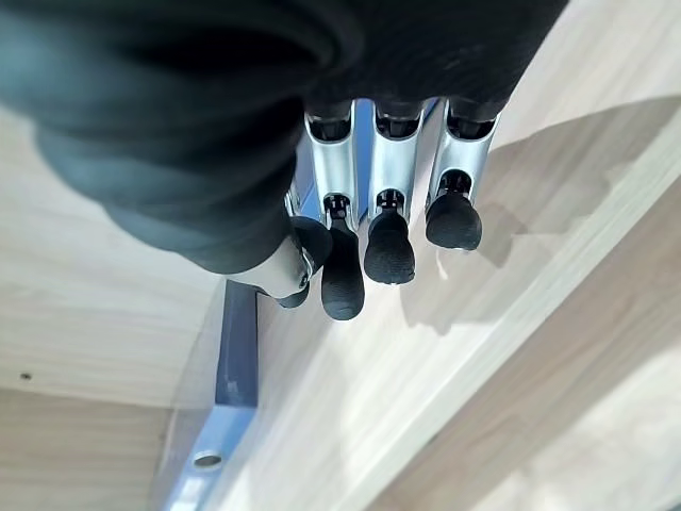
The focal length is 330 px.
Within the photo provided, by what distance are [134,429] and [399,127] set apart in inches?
22.02

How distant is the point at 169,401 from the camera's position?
21.26 inches

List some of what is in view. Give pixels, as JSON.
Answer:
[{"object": "folder", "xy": [237, 351]}]

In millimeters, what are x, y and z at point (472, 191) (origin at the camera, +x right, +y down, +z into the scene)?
(53, -29, 121)

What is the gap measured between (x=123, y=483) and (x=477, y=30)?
0.566 metres

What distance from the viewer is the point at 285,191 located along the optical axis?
0.075m

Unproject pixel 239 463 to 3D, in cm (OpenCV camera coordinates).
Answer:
(-8.0, 18.1, 31.7)

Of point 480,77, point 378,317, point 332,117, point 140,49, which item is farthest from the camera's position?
point 378,317

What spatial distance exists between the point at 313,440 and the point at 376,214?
16.7 cm

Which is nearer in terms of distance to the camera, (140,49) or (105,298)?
(140,49)

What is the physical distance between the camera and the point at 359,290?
11.5 centimetres

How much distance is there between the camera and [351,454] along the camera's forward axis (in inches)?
7.70

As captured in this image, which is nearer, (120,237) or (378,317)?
(378,317)

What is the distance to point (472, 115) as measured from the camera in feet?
0.325

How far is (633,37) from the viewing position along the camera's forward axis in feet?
0.409

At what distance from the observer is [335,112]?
9.9cm

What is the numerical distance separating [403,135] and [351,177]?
2.7 cm

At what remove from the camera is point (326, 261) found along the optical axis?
11.9 centimetres
